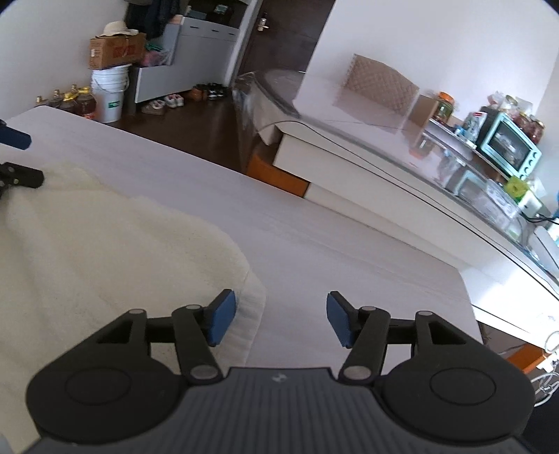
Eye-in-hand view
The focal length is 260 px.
- sensor-to-spot at pixel (349,46) distance: 128 centimetres
- sensor-to-spot at pixel (106,68) distance: 127 centimetres
- sensor-to-spot at pixel (468,229) distance: 26 centimetres
- sensor-to-spot at pixel (186,33) distance: 171 centimetres
- sensor-to-spot at pixel (489,163) distance: 115 centimetres
- sensor-to-spot at pixel (108,222) distance: 18 centimetres
- the spot at pixel (157,372) to the spot at pixel (468,229) straight line: 33 centimetres
- sensor-to-spot at pixel (157,372) distance: 5 centimetres
